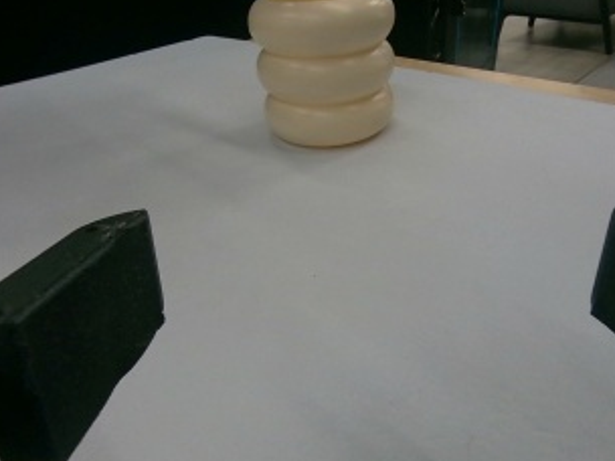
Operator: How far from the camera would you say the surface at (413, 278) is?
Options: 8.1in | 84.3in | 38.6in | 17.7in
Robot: 8.1in
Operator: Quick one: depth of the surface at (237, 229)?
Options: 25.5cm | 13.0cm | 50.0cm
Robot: 25.5cm
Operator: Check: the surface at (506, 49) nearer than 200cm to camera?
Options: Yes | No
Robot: No
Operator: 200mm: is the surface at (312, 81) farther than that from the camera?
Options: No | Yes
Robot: Yes
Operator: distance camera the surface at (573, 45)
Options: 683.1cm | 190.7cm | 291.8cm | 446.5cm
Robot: 291.8cm
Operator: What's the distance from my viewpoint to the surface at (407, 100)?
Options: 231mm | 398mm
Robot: 398mm
